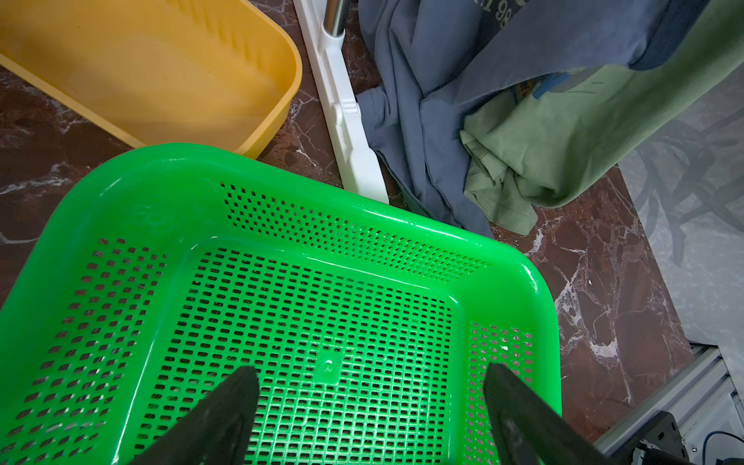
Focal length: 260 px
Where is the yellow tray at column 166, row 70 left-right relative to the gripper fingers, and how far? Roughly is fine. Left by 8 in.
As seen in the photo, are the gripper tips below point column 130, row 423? No.
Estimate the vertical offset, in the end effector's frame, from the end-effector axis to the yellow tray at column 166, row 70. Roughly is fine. Up by 4 in.
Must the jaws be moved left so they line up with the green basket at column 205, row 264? Yes.
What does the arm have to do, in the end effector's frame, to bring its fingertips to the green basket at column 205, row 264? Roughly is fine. Left by 6 in, down by 2 in and forward by 5 in.
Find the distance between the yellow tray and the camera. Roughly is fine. 10 in.
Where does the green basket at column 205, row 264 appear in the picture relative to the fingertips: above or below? Above.
